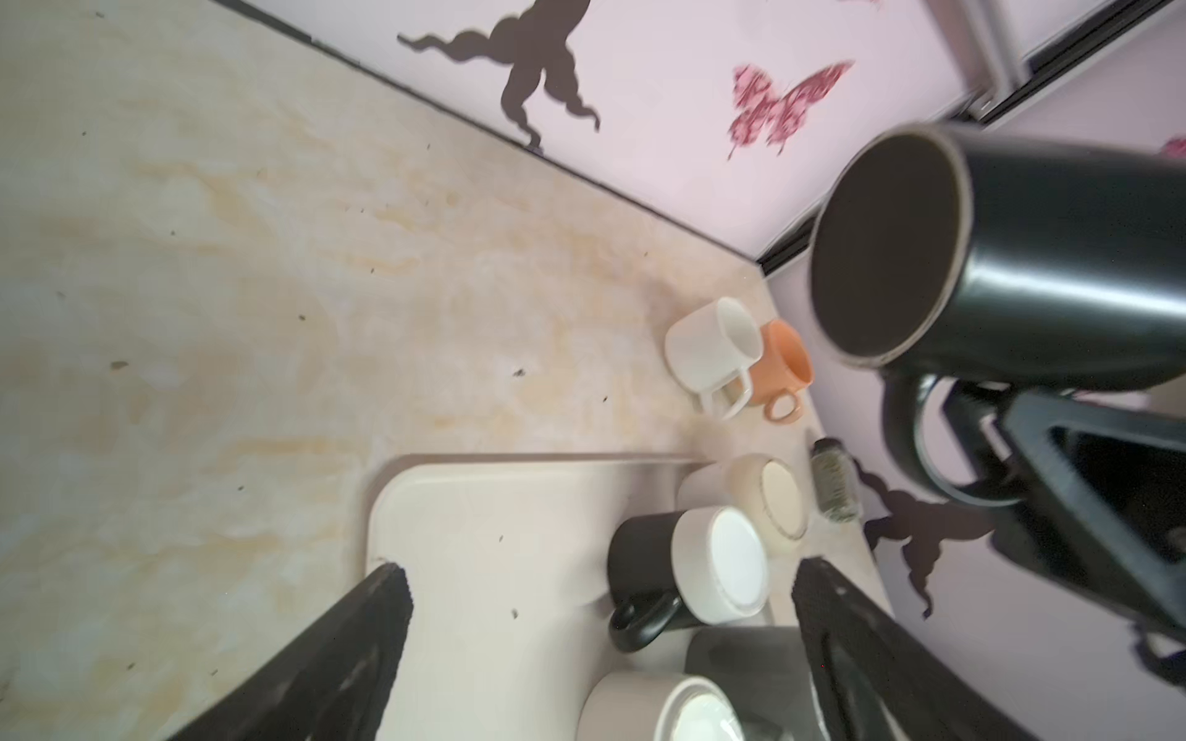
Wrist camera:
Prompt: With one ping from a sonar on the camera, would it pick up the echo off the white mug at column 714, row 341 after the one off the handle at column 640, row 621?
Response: Yes.

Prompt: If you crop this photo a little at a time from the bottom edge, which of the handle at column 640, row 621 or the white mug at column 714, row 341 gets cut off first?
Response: The handle.

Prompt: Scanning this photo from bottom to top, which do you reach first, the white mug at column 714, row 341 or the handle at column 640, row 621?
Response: The handle.

